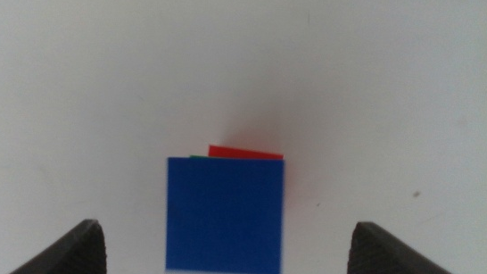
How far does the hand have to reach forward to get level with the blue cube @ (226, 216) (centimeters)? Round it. 6 cm
